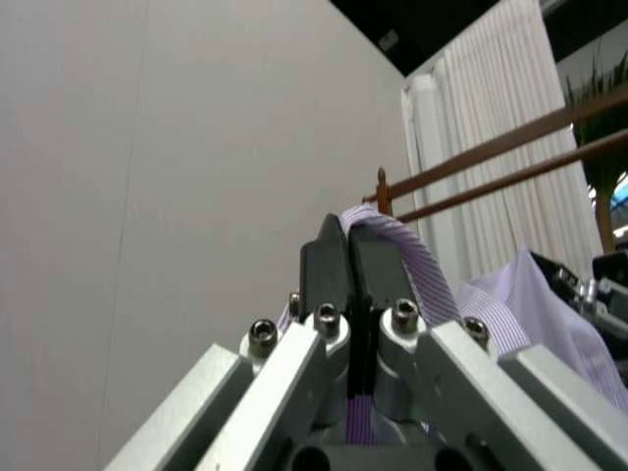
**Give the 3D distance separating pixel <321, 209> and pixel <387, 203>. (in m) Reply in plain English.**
Straight-line distance, pixel <321, 209> to pixel <387, 203>: 0.219 m.

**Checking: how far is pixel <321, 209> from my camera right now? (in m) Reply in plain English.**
Pixel <321, 209> has a depth from the camera of 0.882 m.

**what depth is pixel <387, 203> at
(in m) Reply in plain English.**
Pixel <387, 203> lies at roughly 0.963 m from the camera.

